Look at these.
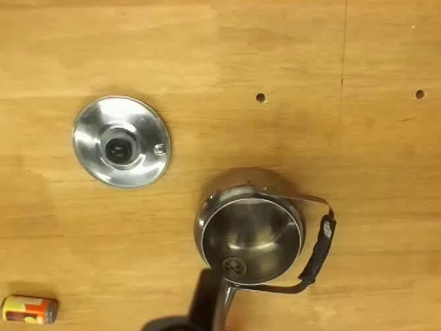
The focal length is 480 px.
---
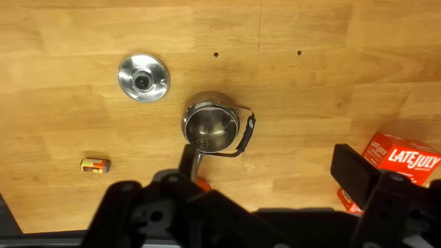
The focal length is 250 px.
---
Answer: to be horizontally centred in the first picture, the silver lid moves right.
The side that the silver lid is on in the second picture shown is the left.
